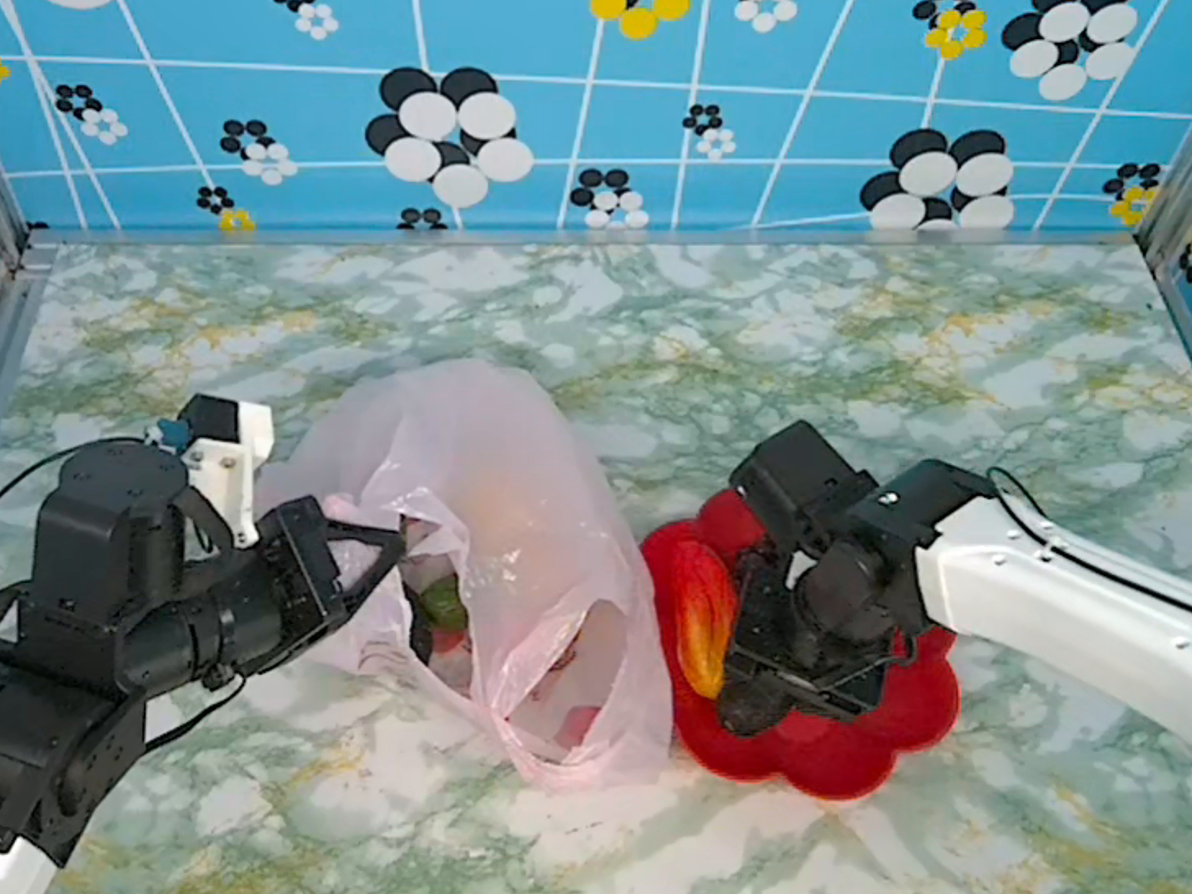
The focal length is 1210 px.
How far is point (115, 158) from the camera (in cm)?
118.9
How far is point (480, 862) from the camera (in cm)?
85.0
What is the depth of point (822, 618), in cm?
72.9
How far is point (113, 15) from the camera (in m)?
1.074
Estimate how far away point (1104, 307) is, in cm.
116.7
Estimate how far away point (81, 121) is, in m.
1.167
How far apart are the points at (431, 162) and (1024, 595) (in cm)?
77.7
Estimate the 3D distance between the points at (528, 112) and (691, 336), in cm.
26.7
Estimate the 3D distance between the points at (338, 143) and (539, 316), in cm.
26.4
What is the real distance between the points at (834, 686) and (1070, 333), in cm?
54.7
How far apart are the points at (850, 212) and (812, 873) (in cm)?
66.3
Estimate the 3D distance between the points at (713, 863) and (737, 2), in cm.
70.8
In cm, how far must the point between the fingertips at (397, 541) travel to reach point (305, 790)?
28.3
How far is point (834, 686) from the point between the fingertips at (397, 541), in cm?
30.1
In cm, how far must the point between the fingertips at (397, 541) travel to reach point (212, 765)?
31.0
